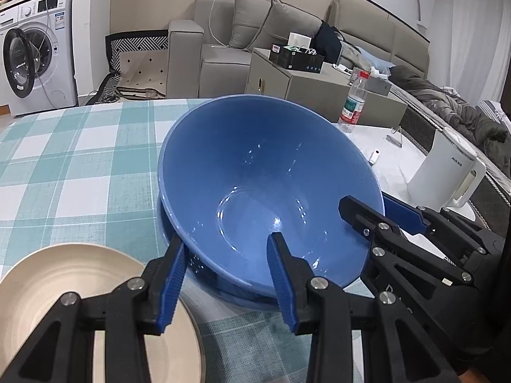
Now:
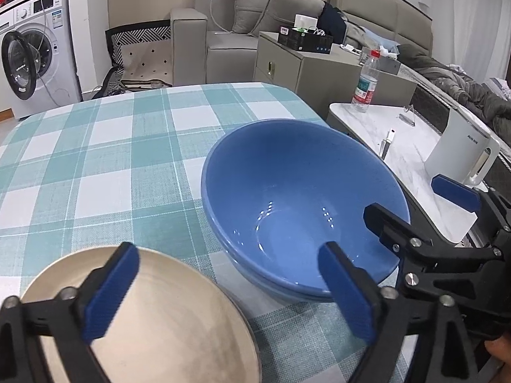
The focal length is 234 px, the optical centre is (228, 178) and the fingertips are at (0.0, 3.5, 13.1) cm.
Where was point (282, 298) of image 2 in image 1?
[237, 306]
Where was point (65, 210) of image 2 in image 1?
[47, 208]
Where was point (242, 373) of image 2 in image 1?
[177, 373]
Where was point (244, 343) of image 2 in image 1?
[187, 345]
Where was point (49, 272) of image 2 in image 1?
[25, 263]
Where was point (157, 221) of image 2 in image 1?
[128, 226]
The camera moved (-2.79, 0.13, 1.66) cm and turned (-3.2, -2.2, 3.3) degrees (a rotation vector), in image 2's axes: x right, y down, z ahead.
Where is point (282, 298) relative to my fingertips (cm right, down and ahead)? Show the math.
In image 1: (237, 306)
Lens distortion: too large to triangulate
Depth ≈ 19.4 cm
Right of the camera ≈ 5.0 cm
Down from the camera ≈ 11.2 cm
Offset = (right, down, depth) - fingertips = (5.0, 11.2, 19.4) - (0.0, 3.5, 13.1) = (5.0, 7.7, 6.3) cm
Would closing now pinch that exact spot? no
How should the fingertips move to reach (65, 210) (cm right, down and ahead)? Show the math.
In image 1: (47, 208)
Lens distortion: too large to triangulate
Depth ≈ 24.0 cm
Right of the camera ≈ -20.6 cm
Down from the camera ≈ 4.0 cm
Offset = (right, down, depth) - fingertips = (-20.6, 4.0, 24.0) - (0.0, 3.5, 13.1) = (-20.6, 0.5, 10.9) cm
Would closing now pinch that exact spot? no
